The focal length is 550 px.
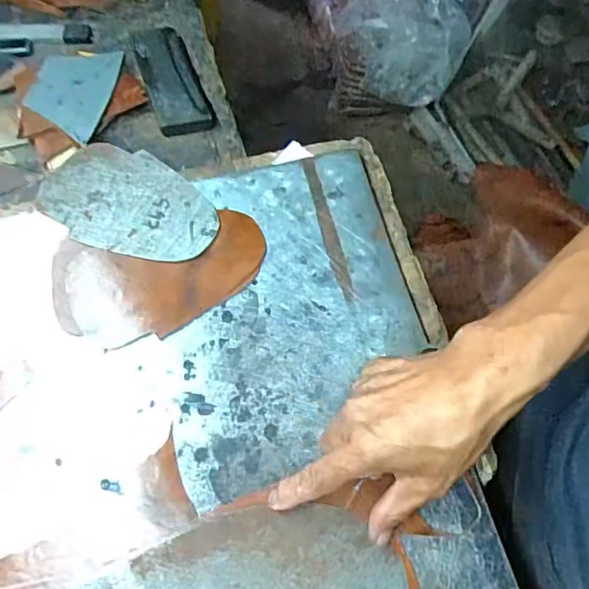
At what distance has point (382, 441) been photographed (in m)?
0.321

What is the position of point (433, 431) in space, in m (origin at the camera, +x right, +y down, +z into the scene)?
(0.080, 0.079, 0.317)

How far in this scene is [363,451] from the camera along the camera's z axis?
0.323 metres

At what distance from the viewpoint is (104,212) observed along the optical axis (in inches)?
18.59

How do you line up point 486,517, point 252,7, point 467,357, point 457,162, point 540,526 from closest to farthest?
point 467,357
point 486,517
point 540,526
point 457,162
point 252,7

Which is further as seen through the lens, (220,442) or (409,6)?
(409,6)

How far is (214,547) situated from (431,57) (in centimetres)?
148.3

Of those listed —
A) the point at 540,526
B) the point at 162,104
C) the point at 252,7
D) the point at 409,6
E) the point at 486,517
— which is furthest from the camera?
the point at 252,7

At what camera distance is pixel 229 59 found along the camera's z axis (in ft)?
6.171

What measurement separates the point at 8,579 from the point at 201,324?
209 mm

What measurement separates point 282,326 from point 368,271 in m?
0.085

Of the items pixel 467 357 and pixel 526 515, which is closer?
pixel 467 357

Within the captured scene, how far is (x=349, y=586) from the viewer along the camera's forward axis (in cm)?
35.9

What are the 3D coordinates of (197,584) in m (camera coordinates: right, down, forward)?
(-0.062, 0.186, 0.354)

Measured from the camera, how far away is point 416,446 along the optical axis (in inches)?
12.49

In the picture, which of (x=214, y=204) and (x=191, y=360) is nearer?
(x=191, y=360)

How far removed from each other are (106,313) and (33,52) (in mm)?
344

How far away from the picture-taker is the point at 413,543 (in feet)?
1.214

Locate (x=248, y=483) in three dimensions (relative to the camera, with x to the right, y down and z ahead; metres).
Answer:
(-0.032, 0.132, 0.386)

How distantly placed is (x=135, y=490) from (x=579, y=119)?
5.282ft

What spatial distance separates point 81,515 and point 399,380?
0.757 ft

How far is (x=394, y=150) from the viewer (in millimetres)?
1742

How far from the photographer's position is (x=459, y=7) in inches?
60.77
